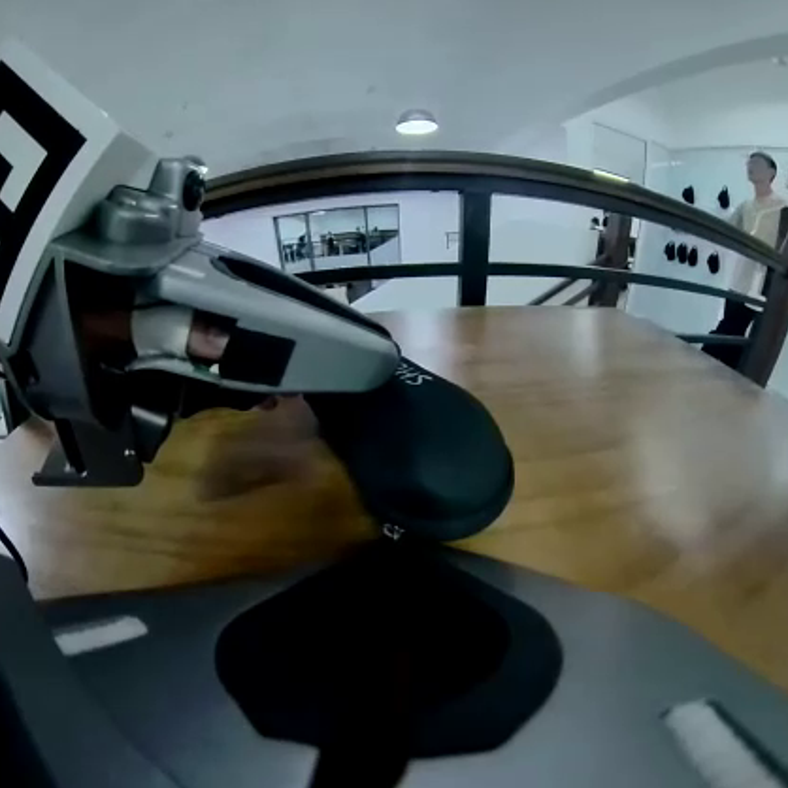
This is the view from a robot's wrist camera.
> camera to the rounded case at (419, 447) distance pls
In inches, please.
4.2
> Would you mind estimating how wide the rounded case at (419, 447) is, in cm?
6.5
